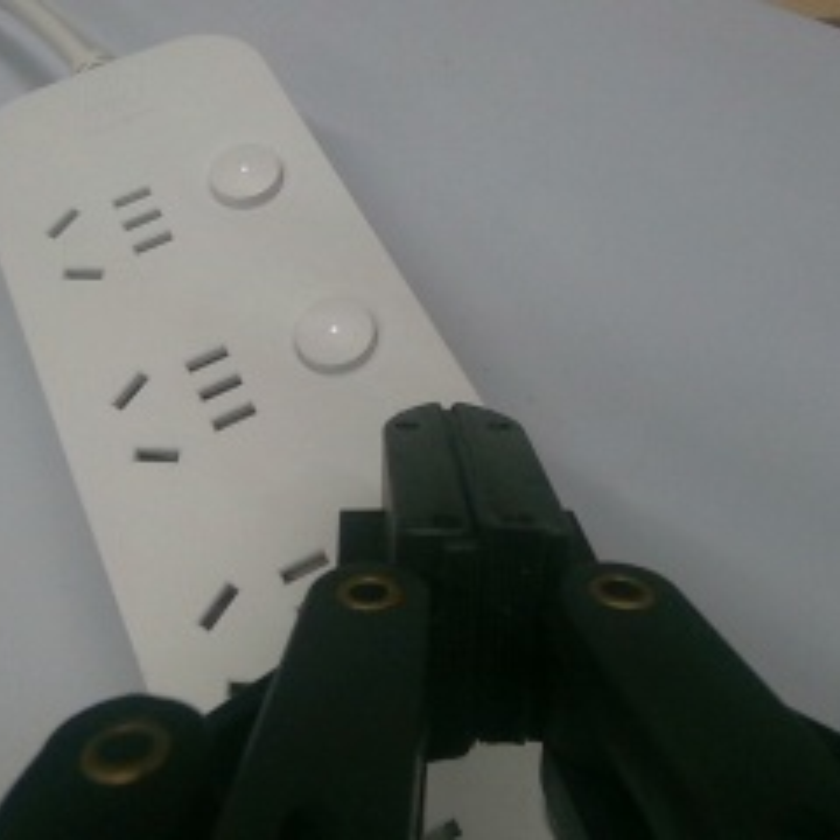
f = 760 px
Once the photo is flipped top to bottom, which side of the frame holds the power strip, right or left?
left

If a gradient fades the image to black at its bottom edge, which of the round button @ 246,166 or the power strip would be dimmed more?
the power strip

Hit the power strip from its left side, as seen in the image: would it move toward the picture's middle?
yes

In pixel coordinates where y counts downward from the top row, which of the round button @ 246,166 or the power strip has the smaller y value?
the round button

